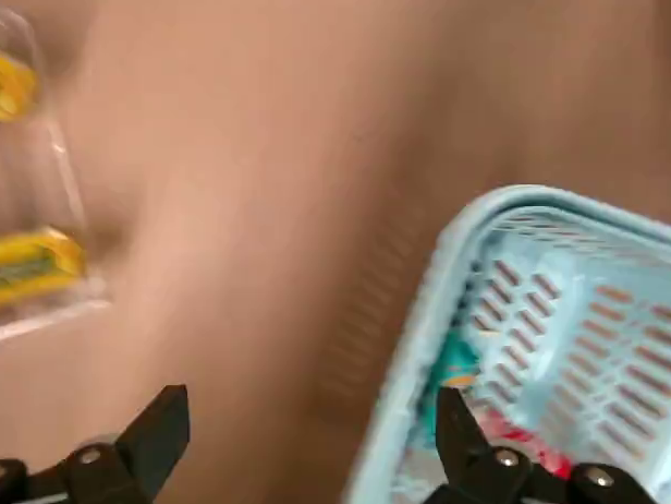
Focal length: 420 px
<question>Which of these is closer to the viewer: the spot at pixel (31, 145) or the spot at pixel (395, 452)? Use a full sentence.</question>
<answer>When the spot at pixel (31, 145) and the spot at pixel (395, 452) are compared by distance to the camera, the closer is the spot at pixel (395, 452).</answer>
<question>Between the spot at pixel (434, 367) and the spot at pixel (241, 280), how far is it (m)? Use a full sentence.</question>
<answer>The distance from the spot at pixel (241, 280) to the spot at pixel (434, 367) is 0.226 meters.</answer>
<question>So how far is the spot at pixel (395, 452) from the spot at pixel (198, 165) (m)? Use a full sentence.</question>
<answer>Measured in 3D, the distance from the spot at pixel (395, 452) to the spot at pixel (198, 165) is 0.337 meters.</answer>
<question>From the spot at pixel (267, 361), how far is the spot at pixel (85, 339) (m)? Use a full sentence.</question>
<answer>From the spot at pixel (267, 361) to the spot at pixel (85, 339) it is 0.209 meters.</answer>
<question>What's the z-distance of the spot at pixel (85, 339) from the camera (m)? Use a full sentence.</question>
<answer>From where the picture was taken, the spot at pixel (85, 339) is about 0.477 meters away.</answer>
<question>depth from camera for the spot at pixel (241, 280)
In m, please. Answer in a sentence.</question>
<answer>The camera's distance to the spot at pixel (241, 280) comes out to 0.466 meters.</answer>
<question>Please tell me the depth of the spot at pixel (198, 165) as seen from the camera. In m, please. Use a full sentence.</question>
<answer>The spot at pixel (198, 165) has a depth from the camera of 0.450 meters.</answer>
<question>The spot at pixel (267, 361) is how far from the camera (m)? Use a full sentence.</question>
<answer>The distance between the lens and the spot at pixel (267, 361) is 0.477 meters.</answer>
